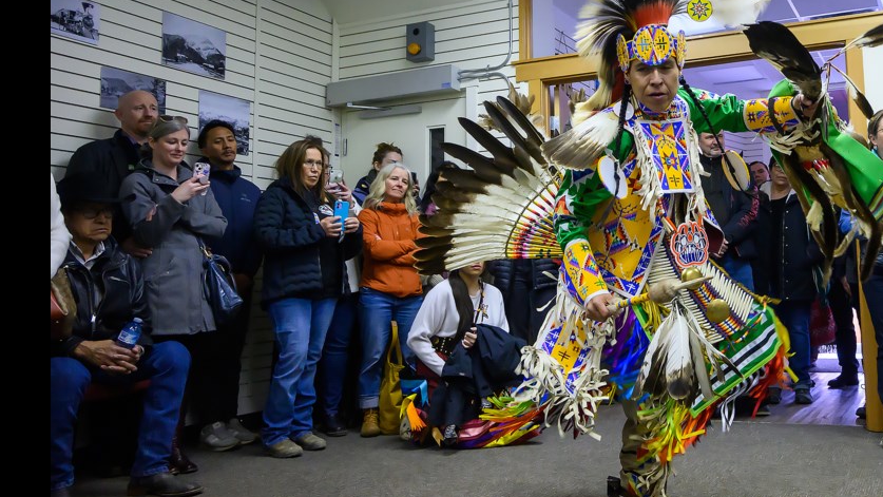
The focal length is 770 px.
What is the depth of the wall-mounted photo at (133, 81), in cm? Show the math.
Edge pixels: (100, 87), (165, 91)
Physical size ≈ 34.4 cm
Size in the image = √((165 - 100)² + (91 - 87)²) = 65 px
Depth = focal length · physical size / size in the image = 770 · 34.4 / 65 = 407.5 cm
